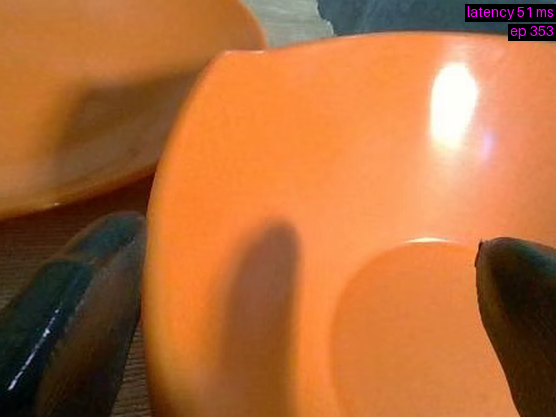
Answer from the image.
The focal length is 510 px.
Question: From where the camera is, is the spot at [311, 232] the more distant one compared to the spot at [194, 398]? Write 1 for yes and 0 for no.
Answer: 1

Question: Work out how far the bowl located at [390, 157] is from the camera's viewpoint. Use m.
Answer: ~0.169 m

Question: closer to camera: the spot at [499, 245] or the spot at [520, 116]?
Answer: the spot at [499, 245]

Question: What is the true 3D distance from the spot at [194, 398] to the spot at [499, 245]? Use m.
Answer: ~0.062 m

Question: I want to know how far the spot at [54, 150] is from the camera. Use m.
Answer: ~0.157 m

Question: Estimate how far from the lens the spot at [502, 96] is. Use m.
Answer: ~0.173 m

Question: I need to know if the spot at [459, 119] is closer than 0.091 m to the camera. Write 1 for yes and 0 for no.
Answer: 0

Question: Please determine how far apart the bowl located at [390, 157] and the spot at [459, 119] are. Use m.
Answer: ~0.028 m

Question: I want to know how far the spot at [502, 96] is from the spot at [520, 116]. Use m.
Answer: ~0.010 m

